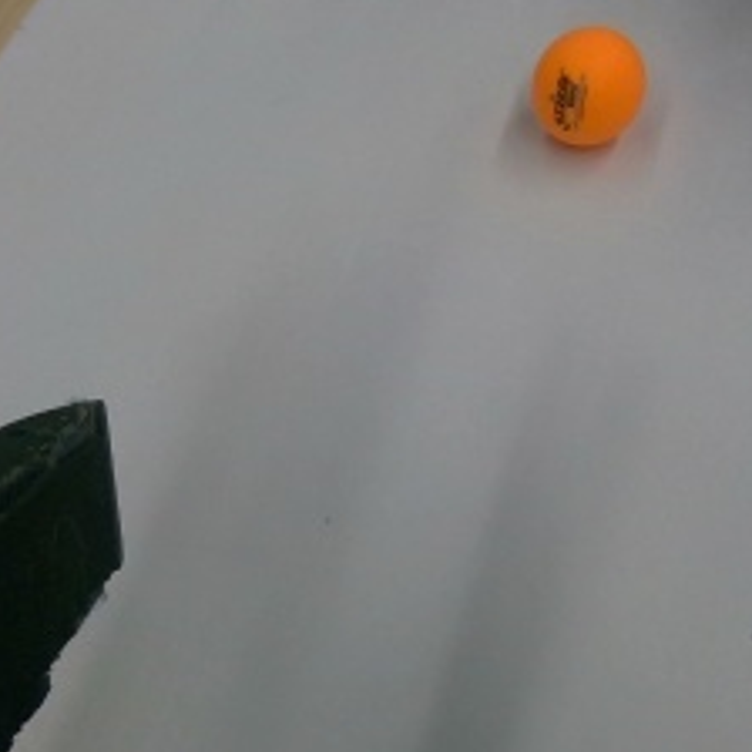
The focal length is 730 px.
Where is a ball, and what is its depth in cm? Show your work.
Pixel: (592, 85)
Edge pixels: (589, 28), (589, 149)
Span in pixels = 149 - 28 = 121 px
True span: about 4.0 cm
Distance = focal length * true span / span in pixels = 730 * 4.0 / 121 = 24.1 cm
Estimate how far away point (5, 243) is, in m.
0.313
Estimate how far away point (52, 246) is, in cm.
30.7
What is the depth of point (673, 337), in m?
0.237
